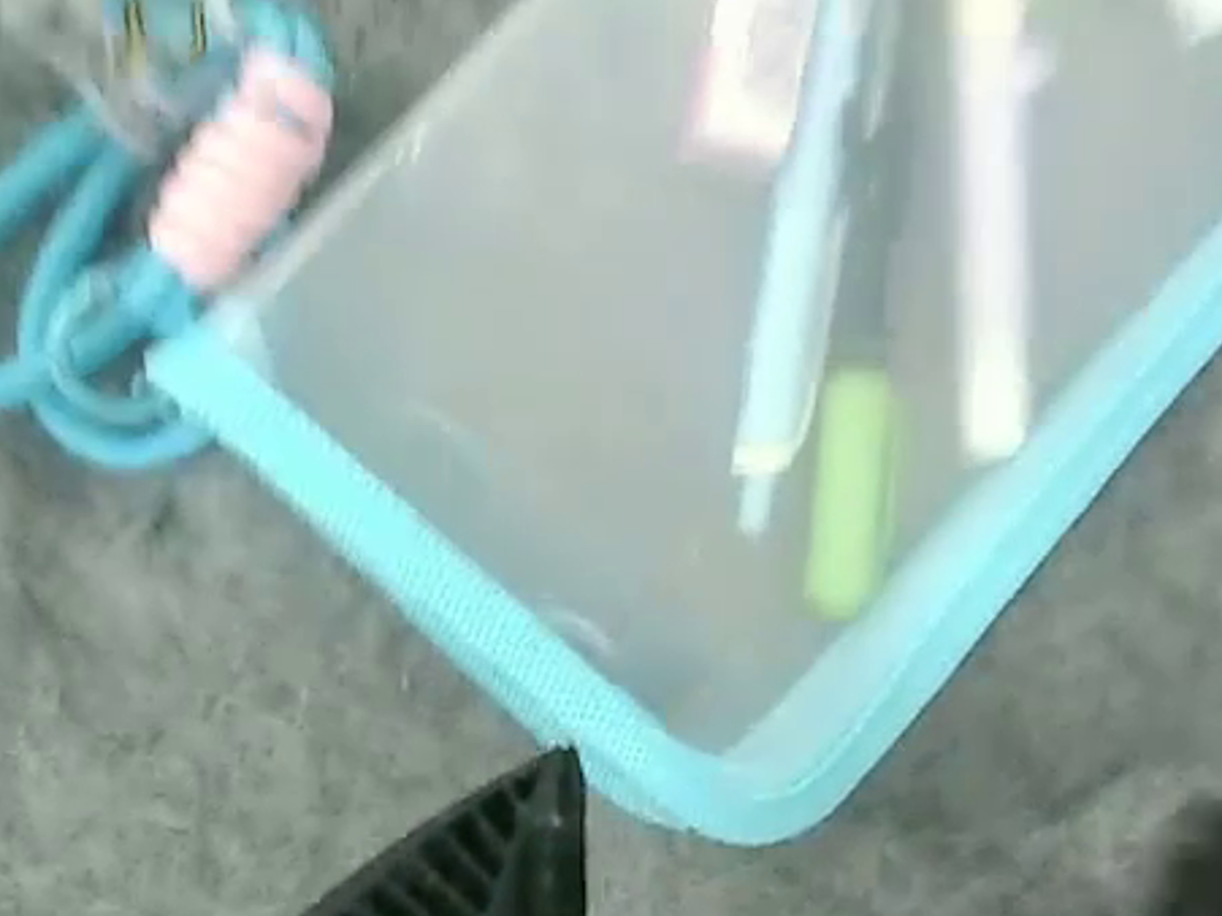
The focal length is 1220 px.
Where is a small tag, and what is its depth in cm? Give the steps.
Position in the image: (765, 1)
Opposite edges: (709, 42), (805, 61)
Span in the image = sqrt((805 - 709)^2 + (61 - 42)^2) = 98 px
Physical span ≈ 1.8 cm
Depth = focal length * physical span / span in the image = 1220 * 1.8 / 98 = 22.4 cm
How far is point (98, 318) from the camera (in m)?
0.203
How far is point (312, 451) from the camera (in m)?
0.203
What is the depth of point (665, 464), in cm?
21.9
